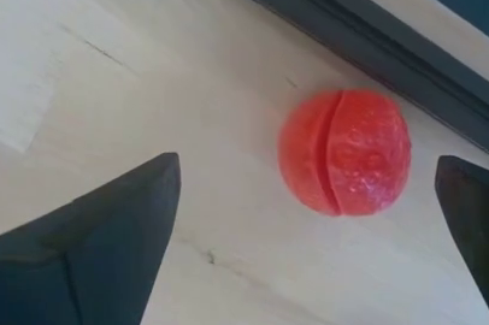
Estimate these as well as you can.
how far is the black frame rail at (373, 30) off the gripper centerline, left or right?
Estimate: 2 centimetres right.

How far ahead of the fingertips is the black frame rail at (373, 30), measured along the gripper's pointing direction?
Estimated 4 centimetres.

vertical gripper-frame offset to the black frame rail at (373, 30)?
Go 4 centimetres up.

